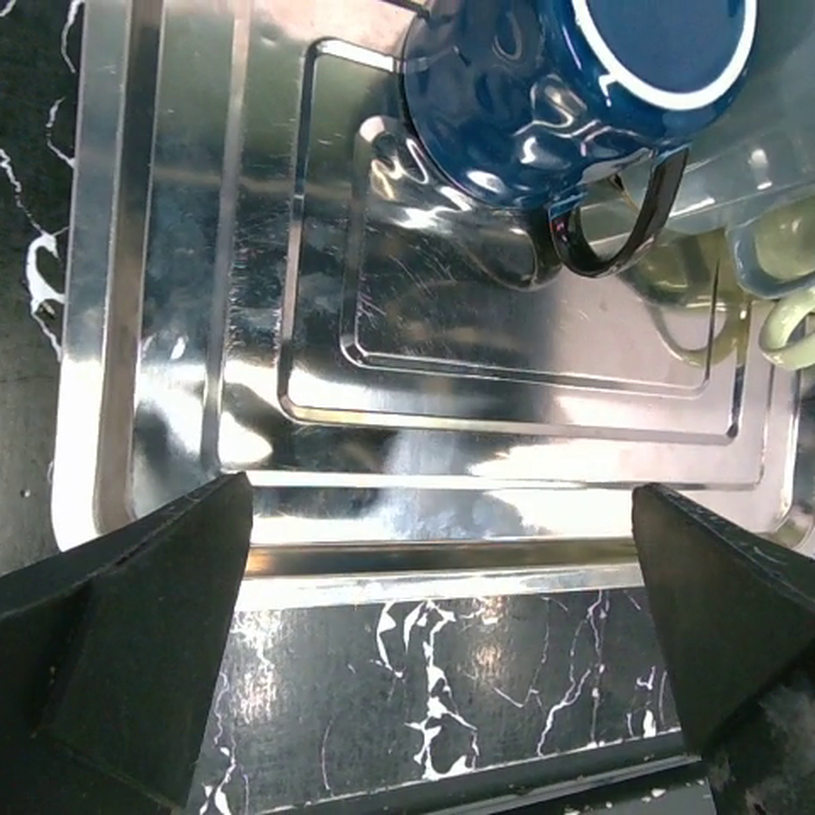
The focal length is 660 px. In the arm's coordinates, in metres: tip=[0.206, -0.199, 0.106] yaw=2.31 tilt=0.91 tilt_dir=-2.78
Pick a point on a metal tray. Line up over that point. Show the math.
Metal tray: pixel (442, 432)
Spot straight below the gripper: (329, 456)
Gap right in the image ≈ 0.044 m
Gap up in the image ≈ 0.008 m
Image right, in the arm's axes = (cos(yaw), sin(yaw)) = (cos(2.31), sin(2.31)) = (-0.674, 0.739)
Image up, in the arm's axes = (-sin(yaw), cos(yaw)) = (-0.739, -0.674)
Move = gap right × image right + gap up × image up = 0.044 × (-0.674, 0.739) + 0.008 × (-0.739, -0.674) = (-0.036, 0.027) m
Goal = tip + move = (0.206, -0.199) + (-0.036, 0.027) = (0.170, -0.172) m
Distance to move = √((-0.036)² + 0.027²) = 0.045 m
Lined up to begin with (within 0.02 m)? 0.045 ≥ 0.02, so no
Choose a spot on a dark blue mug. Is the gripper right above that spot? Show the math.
Dark blue mug: pixel (537, 97)
Spot straight below the gripper: (329, 456)
Gap right in the image ≈ 0.041 m
Gap up in the image ≈ 0.109 m
Image right, in the arm's axes = (cos(yaw), sin(yaw)) = (cos(2.31), sin(2.31)) = (-0.674, 0.739)
Image up, in the arm's axes = (-sin(yaw), cos(yaw)) = (-0.739, -0.674)
Move = gap right × image right + gap up × image up = 0.041 × (-0.674, 0.739) + 0.109 × (-0.739, -0.674) = (-0.108, -0.043) m
Goal = tip + move = (0.206, -0.199) + (-0.108, -0.043) = (0.098, -0.242) m
Distance to move = √((-0.108)² + (-0.043)²) = 0.116 m
Lined up (within 0.02 m)? 0.116 ≥ 0.02, so no
